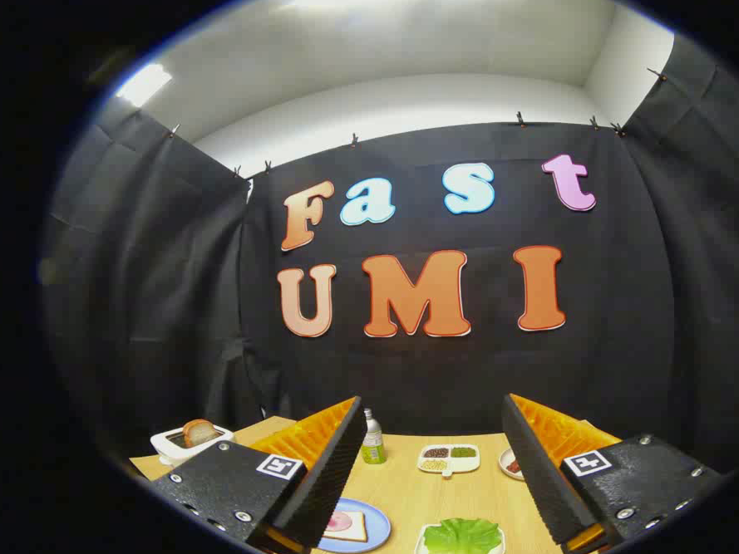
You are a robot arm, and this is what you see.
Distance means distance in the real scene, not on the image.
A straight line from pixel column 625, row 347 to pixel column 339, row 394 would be 1.079 m long.
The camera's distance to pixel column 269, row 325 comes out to 1.206 m.
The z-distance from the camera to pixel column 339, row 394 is 0.983 m.
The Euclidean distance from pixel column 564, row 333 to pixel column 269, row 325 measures 1.206 m.
